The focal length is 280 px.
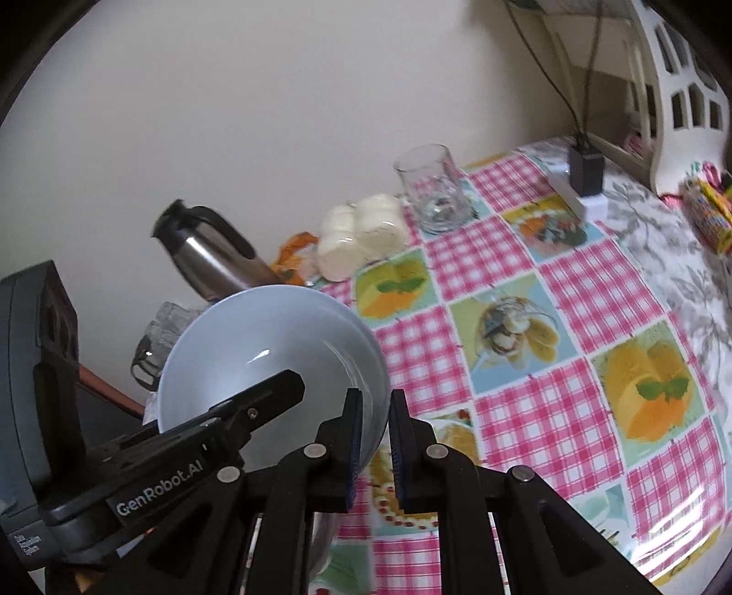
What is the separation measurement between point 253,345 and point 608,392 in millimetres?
295

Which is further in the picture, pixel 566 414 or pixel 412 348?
pixel 412 348

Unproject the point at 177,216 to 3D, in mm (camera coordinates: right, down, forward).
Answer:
(-303, -168, 343)

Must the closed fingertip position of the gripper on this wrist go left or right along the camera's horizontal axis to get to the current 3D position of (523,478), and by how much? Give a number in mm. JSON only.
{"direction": "right", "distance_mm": 42}

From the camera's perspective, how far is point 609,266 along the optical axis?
0.773 ft

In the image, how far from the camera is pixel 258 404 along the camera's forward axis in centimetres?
11.5

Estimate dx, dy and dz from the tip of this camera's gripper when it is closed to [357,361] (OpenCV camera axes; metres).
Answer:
(-0.008, -0.017, 0.013)

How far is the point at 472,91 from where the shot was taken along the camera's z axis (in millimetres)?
369

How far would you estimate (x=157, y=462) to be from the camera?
52 millimetres

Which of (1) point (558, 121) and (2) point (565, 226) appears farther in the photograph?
(1) point (558, 121)

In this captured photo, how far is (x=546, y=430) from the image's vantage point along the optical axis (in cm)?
20.1

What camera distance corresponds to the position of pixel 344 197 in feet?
1.76

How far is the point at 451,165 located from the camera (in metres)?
0.32

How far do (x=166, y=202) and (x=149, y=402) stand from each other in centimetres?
56.7

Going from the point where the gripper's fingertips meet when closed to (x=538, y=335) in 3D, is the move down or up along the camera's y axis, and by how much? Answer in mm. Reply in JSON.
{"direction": "up", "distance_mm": 24}

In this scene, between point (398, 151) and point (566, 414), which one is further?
point (398, 151)

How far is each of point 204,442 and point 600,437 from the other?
0.28 m

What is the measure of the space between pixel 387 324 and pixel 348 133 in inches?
14.45

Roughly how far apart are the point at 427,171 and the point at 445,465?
0.34 meters

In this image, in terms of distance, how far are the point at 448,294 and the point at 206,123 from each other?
541 mm

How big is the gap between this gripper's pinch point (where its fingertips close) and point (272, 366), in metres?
0.07

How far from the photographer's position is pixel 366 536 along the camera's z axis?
222mm

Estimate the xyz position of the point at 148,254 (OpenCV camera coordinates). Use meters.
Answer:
(-0.595, -0.184, 0.561)

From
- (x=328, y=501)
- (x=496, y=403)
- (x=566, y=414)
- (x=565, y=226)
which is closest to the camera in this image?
(x=328, y=501)

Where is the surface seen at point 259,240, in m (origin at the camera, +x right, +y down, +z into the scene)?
(-0.253, -0.188, 0.587)

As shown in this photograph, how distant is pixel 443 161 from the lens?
30.9cm

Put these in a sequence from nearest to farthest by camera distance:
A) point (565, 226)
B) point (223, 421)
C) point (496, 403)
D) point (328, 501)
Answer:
point (328, 501) < point (223, 421) < point (496, 403) < point (565, 226)
